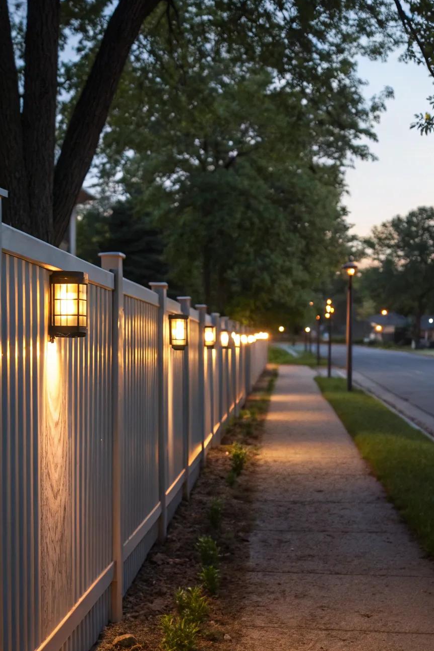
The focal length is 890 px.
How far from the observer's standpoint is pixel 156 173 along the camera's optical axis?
95.2 ft

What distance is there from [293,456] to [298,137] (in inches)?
246

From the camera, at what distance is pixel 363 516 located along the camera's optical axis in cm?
896

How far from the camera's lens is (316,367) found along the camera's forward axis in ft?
172

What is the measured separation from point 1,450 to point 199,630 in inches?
104

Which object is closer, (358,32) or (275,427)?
(358,32)

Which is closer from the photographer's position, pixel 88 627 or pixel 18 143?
pixel 88 627

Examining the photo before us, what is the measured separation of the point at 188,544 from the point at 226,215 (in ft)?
66.4

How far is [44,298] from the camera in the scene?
13.0 feet

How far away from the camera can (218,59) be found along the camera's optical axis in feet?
50.9

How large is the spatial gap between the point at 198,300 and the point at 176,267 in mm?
9358

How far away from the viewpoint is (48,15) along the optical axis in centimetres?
981

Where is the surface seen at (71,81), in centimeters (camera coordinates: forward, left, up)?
(1514, 246, 412)

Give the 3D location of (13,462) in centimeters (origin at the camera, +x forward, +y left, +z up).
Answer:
(350, 80, -54)

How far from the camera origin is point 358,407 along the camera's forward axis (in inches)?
845

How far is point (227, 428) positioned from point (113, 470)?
37.5 ft

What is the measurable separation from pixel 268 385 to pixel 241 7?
2137 cm

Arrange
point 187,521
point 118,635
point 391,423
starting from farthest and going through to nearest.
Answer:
1. point 391,423
2. point 187,521
3. point 118,635

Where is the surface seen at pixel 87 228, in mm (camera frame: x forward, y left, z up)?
(62582, 9056, 6781)

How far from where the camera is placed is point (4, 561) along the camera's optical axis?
11.0ft

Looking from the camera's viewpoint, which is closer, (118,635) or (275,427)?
(118,635)

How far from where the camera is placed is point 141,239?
52.8 meters

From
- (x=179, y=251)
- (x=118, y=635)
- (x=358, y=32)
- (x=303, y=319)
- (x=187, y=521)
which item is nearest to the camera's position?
(x=118, y=635)
